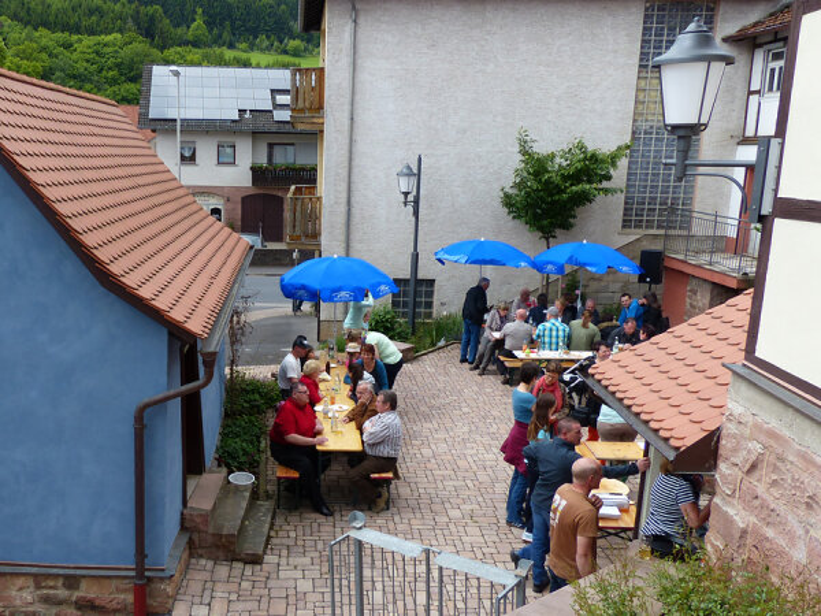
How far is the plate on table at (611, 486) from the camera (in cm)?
848.0
